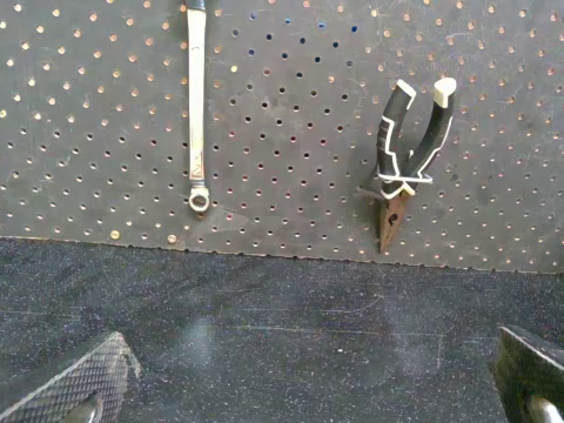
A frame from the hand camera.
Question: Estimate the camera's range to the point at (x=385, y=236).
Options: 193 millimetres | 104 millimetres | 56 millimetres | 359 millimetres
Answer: 359 millimetres

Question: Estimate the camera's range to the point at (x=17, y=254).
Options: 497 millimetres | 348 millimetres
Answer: 348 millimetres

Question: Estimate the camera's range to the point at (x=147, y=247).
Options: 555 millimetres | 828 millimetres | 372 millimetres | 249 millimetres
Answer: 372 millimetres

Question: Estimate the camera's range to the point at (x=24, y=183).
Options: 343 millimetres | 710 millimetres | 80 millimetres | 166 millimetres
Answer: 343 millimetres

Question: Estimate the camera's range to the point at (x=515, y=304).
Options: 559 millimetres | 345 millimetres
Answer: 345 millimetres

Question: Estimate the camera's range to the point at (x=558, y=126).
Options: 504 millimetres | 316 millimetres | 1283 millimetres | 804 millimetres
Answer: 316 millimetres

